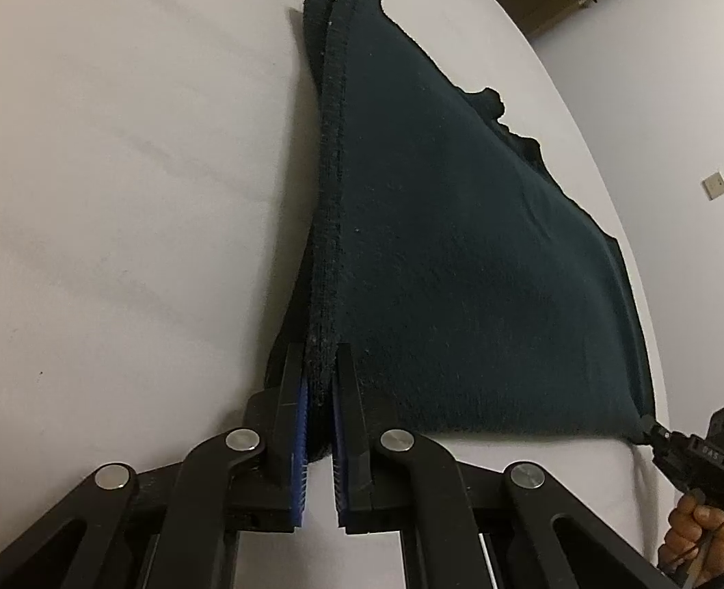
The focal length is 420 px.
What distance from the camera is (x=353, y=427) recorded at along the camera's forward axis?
0.090 metres

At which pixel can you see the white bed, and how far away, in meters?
[22,163], 0.092 meters

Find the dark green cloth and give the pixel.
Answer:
(474, 245)

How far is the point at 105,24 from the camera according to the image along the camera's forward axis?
0.402ft

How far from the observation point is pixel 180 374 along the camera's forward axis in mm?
121

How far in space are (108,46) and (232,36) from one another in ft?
0.236

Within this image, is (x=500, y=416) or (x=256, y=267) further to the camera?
(x=500, y=416)

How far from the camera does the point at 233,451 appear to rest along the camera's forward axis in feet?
0.254

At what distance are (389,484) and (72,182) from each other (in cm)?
12.2

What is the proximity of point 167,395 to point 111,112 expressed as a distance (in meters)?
0.101

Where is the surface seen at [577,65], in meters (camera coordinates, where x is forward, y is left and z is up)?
(1.867, -1.240, 1.221)

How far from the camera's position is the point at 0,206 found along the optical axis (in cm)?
8.5

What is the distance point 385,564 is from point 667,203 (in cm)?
184.1

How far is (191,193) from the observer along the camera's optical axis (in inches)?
5.54

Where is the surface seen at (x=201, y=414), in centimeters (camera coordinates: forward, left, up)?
(12.1, 4.9, -3.9)

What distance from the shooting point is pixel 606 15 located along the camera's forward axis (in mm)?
1729

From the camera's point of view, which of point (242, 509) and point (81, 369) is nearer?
point (242, 509)

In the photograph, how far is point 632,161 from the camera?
1.551m

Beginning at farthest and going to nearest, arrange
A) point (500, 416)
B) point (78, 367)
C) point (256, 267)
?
point (500, 416) → point (256, 267) → point (78, 367)
